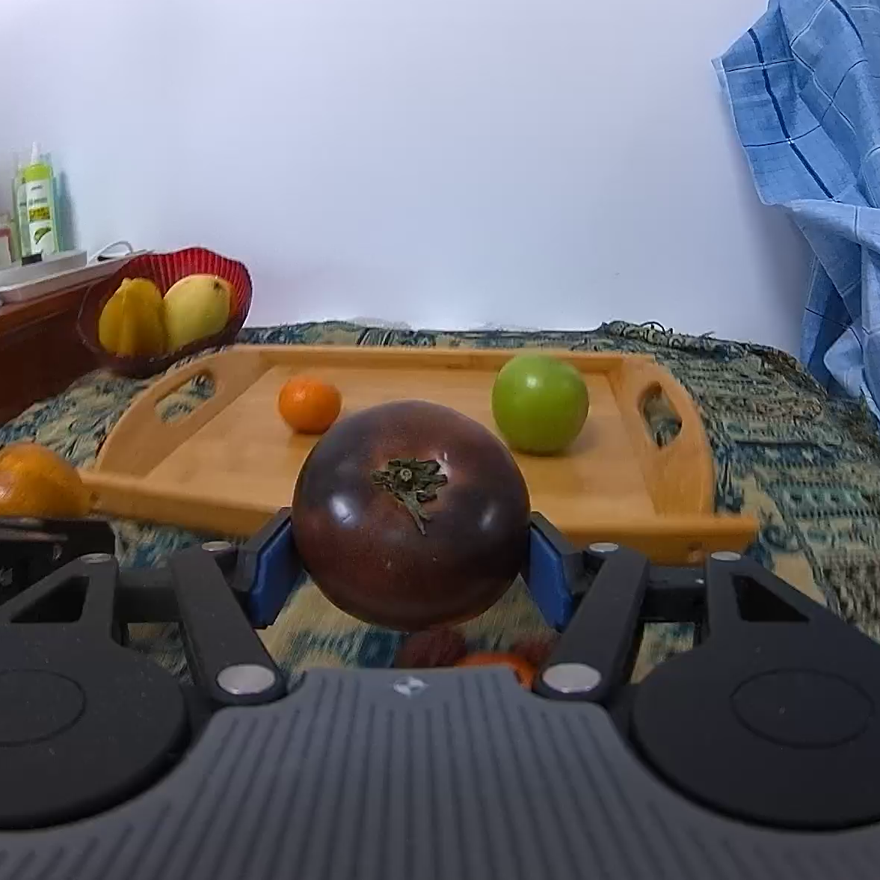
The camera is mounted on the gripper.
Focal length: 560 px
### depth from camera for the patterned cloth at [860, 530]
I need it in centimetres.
The patterned cloth at [860, 530] sits about 23.8 cm away.

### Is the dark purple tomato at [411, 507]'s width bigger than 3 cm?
Yes.

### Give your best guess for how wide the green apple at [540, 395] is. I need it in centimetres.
Just about 5.8 cm.

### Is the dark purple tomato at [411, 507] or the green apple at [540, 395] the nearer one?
It's the dark purple tomato.

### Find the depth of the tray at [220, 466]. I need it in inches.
Approximately 13.0 in.

